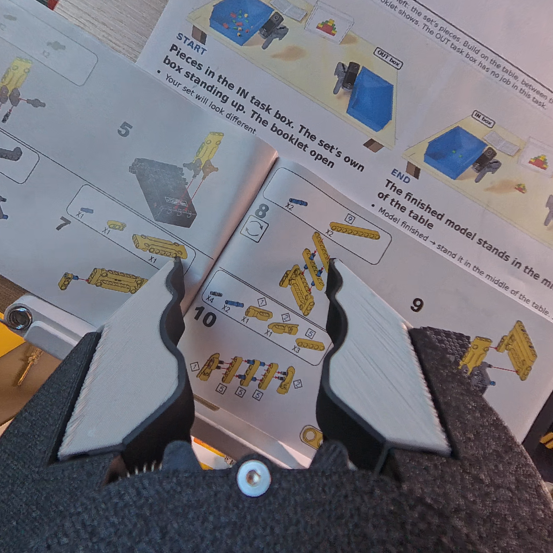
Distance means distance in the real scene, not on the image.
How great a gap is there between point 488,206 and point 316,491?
173 mm

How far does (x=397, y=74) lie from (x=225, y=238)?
4.90 inches

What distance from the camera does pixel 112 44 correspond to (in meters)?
0.15

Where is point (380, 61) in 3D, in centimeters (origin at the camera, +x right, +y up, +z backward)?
(5.3, 11.1, -16.3)

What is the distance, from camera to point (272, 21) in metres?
0.16

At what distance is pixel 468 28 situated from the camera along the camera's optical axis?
0.560ft

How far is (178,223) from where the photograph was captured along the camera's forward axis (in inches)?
5.73

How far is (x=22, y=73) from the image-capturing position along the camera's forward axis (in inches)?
5.59

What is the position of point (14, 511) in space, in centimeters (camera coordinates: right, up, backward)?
(-4.5, -4.1, -4.6)

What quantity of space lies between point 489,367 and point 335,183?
12.6cm

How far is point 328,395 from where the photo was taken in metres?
0.07

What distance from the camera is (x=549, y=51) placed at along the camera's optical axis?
17.7 centimetres

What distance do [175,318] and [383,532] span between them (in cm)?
7.8

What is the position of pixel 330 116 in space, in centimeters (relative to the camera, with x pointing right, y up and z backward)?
(2.7, 8.3, -16.0)

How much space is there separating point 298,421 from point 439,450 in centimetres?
9.9

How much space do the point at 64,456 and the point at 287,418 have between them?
0.366 ft

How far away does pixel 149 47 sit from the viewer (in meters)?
0.15

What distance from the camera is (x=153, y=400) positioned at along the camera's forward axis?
0.216 feet
